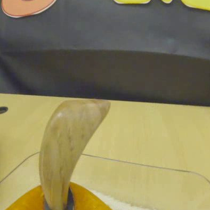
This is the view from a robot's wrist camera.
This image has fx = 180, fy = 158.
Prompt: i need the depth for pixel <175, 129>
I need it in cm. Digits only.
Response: 43.0

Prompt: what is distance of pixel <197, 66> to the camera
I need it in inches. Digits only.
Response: 19.7

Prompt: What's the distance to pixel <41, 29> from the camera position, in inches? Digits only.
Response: 22.8

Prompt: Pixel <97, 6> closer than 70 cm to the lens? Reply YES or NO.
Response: YES

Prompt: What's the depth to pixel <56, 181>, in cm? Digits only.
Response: 8.8

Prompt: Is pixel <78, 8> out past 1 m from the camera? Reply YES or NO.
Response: NO

